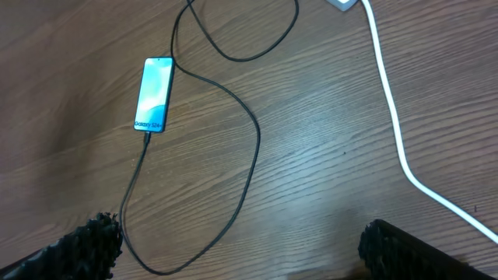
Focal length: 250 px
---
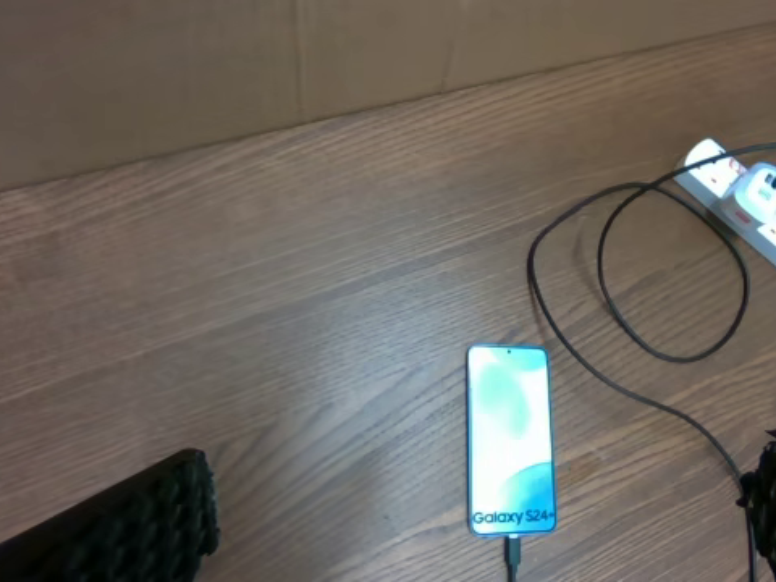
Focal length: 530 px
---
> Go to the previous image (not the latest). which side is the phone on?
left
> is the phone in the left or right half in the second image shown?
right
